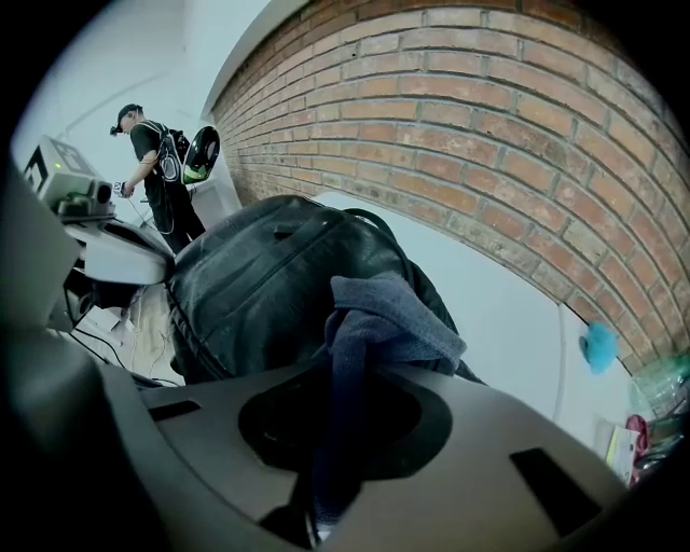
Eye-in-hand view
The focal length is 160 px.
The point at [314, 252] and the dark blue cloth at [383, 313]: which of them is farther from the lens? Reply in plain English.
That would be the point at [314, 252].

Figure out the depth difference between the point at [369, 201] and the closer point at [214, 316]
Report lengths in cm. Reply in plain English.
38.1 centimeters farther.

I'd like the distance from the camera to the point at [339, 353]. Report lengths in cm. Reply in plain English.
It's roughly 9.1 centimeters from the lens.

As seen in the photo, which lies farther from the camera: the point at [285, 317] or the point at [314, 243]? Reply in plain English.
The point at [314, 243], I'd say.

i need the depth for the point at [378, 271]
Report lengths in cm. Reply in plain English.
It's roughly 17.1 centimeters from the lens.

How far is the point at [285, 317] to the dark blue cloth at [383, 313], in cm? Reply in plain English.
Straight line: 7.8 centimeters.

